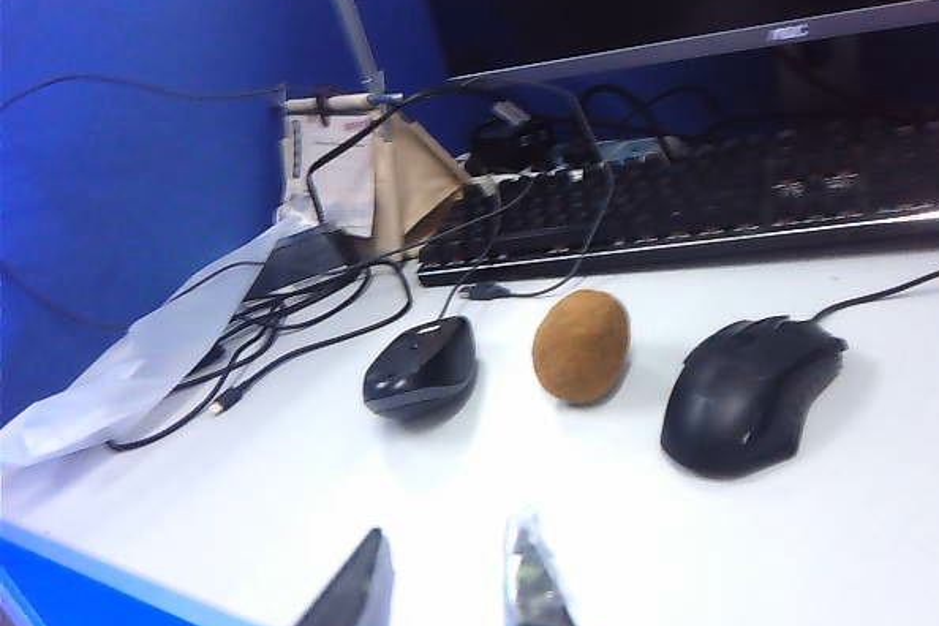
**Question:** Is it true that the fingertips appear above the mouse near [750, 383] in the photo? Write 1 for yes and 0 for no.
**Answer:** 0

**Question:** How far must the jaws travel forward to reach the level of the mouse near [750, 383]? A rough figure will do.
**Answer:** 21 centimeters

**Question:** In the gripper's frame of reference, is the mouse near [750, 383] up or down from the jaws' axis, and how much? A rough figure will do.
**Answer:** down 15 centimeters

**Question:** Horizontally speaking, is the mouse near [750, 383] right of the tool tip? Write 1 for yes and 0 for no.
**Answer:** 1

